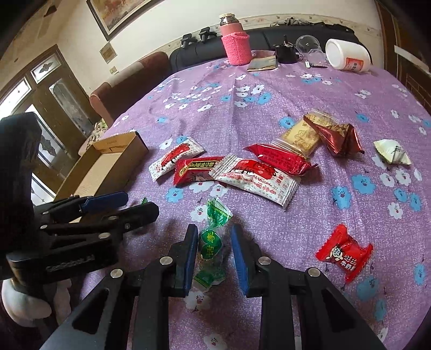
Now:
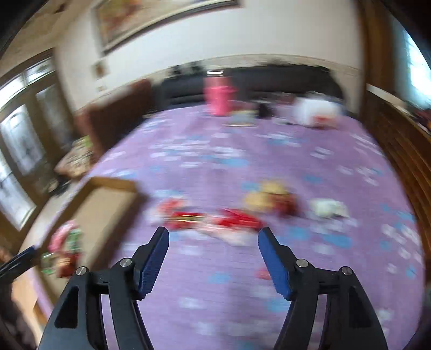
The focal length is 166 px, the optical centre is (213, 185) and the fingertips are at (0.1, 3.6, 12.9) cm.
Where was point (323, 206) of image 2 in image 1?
[386, 148]
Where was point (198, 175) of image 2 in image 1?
[213, 117]
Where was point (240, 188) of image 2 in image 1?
[270, 125]
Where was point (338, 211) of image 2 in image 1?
[403, 156]
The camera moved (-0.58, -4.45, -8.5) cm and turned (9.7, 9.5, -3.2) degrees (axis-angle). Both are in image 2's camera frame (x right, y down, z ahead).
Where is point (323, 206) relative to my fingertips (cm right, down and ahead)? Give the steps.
In image 1: (386, 148)
Lens distortion: too large to triangulate
Estimated depth ≈ 21.8 cm
Right of the camera ≈ 17.4 cm
Down from the camera ≈ 3.3 cm
Offset = (right, down, depth) − fingertips = (17.4, 3.3, 21.8) − (0.1, 3.6, 12.9) = (17.3, -0.3, 8.9) cm
Between the fingers? no
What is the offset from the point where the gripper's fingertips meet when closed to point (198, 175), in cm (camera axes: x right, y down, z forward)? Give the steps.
In image 1: (213, 117)
Lens distortion: too large to triangulate
Estimated depth ≈ 33.7 cm
Right of the camera = (x − centre x) × depth ÷ focal length = (198 − 213) × 33.7 ÷ 166 = -3.0 cm
Down from the camera = (y − centre y) × depth ÷ focal length = (175 − 185) × 33.7 ÷ 166 = -2.0 cm
Offset = (right, down, depth) − fingertips = (-3.0, -2.0, 33.7) − (0.1, 3.6, 12.9) = (-3.1, -5.6, 20.8) cm
Between the fingers? no
